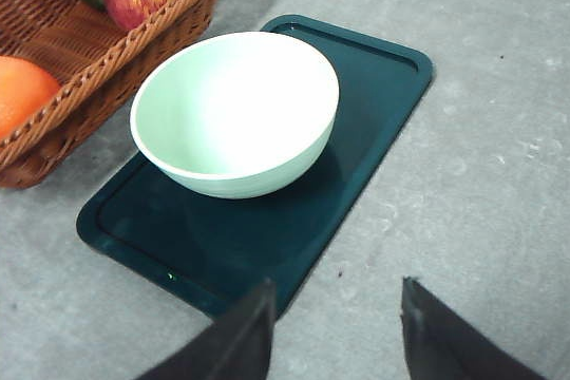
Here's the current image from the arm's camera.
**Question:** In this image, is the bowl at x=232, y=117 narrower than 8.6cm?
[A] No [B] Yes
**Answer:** [A] No

